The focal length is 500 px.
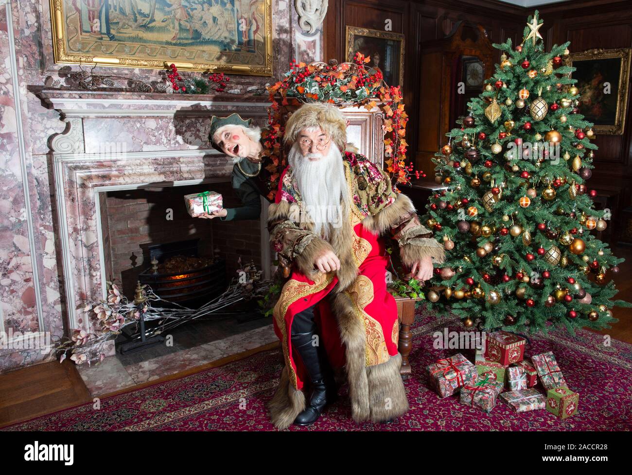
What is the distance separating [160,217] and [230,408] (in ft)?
6.97

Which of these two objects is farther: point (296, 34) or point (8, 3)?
point (296, 34)

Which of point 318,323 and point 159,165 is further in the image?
point 159,165

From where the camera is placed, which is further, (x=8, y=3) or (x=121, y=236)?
(x=121, y=236)

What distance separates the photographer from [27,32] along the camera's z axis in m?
3.04

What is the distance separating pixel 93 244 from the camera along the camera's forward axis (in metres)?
3.37

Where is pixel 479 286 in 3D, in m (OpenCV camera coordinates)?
(1.10, 0.33, 3.32)

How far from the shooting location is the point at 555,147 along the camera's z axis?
10.2 ft

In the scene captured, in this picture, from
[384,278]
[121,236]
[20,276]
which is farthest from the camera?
[121,236]

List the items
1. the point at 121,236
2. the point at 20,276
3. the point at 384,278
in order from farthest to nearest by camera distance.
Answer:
the point at 121,236 → the point at 20,276 → the point at 384,278

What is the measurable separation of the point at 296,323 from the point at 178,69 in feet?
7.38

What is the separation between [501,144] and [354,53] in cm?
240

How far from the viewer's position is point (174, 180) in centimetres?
368

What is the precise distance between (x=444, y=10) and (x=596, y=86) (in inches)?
87.5

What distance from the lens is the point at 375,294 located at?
102 inches

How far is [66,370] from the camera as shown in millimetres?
3314

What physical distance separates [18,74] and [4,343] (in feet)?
5.66

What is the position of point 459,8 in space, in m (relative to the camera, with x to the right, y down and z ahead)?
(1.73, -2.76, 5.97)

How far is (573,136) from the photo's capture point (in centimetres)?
315

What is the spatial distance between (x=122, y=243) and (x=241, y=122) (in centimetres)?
174

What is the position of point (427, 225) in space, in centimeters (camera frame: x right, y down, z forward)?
(78, -9, 350)

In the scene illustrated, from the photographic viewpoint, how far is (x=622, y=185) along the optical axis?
620 cm

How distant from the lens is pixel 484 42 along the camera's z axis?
5.61 m
